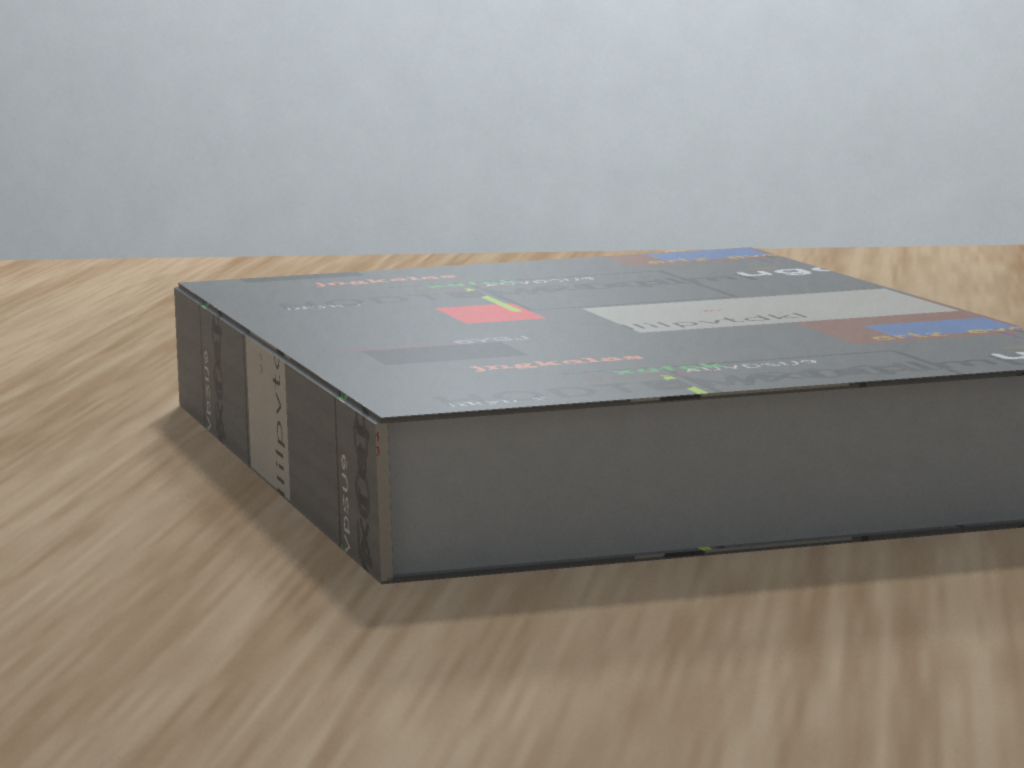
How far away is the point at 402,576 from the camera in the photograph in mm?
505

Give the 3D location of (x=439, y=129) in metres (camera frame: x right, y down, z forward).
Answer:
(-0.072, -0.253, 3.124)

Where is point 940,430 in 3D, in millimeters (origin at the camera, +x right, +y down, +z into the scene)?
(72, 8, 529)

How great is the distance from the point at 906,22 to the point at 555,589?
2.57 metres

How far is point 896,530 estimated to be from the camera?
1.736 feet

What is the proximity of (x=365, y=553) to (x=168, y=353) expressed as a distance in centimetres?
26.5

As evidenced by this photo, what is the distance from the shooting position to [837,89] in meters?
3.04

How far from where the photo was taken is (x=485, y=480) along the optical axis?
509mm

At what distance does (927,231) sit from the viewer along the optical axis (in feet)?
9.97

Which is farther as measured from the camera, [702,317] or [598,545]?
[702,317]

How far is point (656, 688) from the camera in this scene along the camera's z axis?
1.423ft

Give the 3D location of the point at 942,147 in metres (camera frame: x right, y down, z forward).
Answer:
(0.414, -0.228, 3.025)

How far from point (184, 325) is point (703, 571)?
7.93 inches

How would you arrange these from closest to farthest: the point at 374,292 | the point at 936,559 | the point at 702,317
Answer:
1. the point at 936,559
2. the point at 702,317
3. the point at 374,292

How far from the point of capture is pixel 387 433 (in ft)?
1.64

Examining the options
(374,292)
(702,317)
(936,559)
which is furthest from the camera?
(374,292)

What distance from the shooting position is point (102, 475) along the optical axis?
0.61m

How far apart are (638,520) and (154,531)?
9.1 cm

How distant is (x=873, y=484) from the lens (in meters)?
0.53

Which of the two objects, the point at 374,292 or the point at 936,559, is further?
the point at 374,292

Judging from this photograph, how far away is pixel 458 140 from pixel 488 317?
8.260ft

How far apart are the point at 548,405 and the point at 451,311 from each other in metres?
0.12
